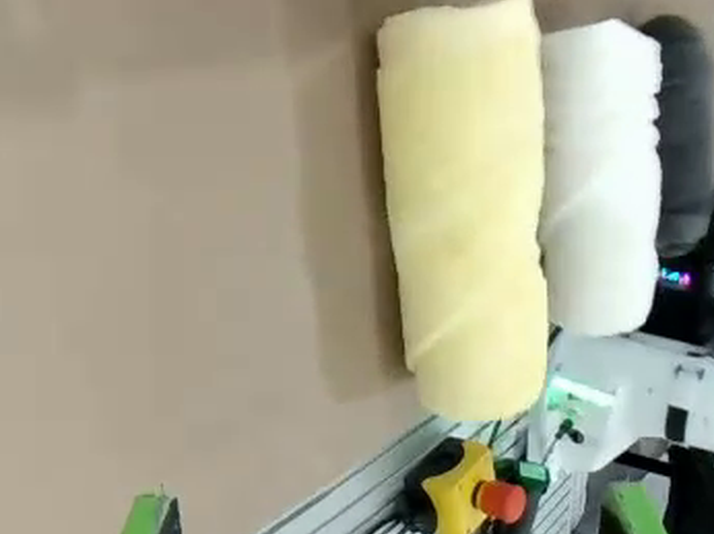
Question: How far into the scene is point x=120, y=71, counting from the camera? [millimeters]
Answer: I'd say 259 millimeters.

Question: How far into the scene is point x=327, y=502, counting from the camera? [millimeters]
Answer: I'd say 622 millimeters.

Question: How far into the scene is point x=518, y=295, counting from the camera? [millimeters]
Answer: I'd say 365 millimeters.

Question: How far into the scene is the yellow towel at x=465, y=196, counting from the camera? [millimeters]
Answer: I'd say 342 millimeters.

